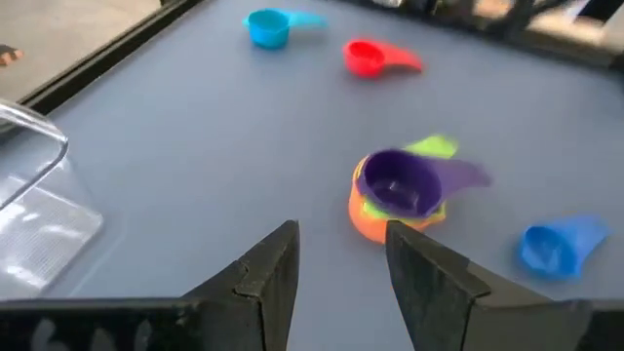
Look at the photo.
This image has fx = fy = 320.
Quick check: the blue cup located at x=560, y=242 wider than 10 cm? no
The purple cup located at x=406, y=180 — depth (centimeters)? ~32.2 cm
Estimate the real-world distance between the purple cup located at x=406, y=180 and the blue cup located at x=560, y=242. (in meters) ~0.167 m
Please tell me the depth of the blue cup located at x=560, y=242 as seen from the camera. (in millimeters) ~315 mm
